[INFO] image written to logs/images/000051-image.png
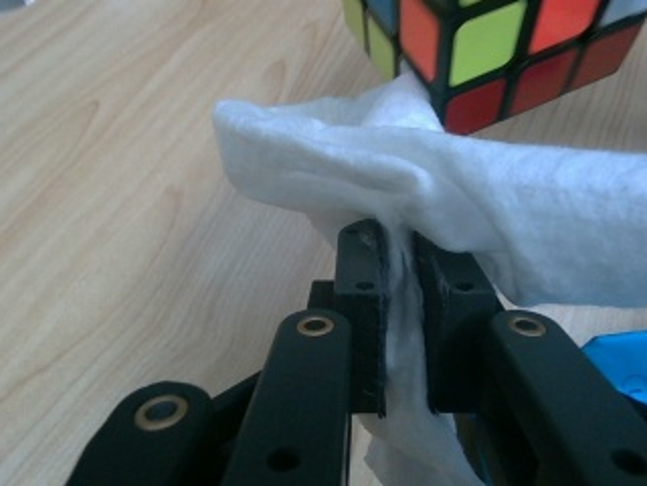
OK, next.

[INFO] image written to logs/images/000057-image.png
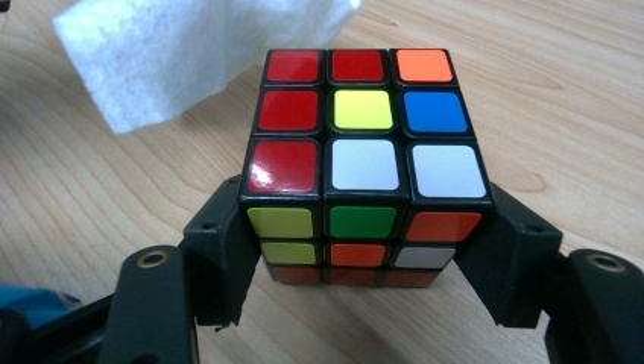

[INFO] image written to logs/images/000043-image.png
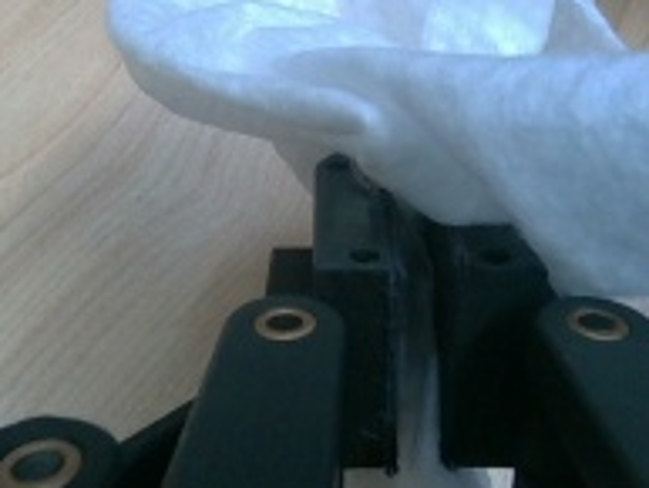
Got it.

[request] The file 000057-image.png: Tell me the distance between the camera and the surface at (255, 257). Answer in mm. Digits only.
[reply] 86
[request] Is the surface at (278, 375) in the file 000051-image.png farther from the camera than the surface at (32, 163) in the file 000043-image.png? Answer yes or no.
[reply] no
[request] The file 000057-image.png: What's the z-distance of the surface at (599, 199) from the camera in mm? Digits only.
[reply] 129
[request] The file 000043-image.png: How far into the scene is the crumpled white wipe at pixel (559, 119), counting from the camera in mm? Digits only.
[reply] 78
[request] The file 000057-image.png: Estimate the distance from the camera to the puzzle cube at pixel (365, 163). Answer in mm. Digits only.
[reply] 68
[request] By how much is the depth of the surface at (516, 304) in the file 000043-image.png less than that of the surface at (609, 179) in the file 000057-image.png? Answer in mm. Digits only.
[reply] 55
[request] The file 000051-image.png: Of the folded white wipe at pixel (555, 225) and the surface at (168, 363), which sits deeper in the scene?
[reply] surface at (168, 363)
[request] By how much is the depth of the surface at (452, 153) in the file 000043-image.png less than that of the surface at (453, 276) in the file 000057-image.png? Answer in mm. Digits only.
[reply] 30
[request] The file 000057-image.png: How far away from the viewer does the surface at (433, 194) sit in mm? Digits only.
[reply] 65
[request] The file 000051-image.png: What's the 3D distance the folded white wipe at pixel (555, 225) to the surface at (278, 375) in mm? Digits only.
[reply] 59
